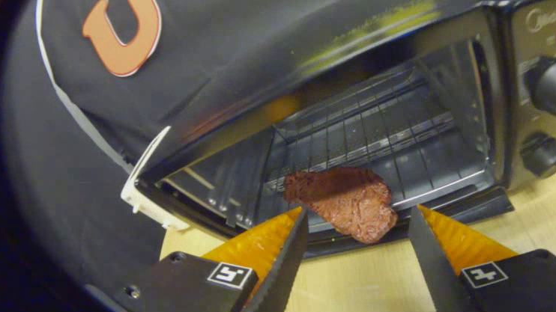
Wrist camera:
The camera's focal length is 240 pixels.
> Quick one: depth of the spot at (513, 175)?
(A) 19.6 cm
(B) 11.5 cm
B
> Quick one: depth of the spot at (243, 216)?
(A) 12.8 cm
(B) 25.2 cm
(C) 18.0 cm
B
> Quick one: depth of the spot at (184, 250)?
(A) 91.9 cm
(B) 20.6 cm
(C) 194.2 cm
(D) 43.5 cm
D
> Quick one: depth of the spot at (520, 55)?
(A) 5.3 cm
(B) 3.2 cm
A
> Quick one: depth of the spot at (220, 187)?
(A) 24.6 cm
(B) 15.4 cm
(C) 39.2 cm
A
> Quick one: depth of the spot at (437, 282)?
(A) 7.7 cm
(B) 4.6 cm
A
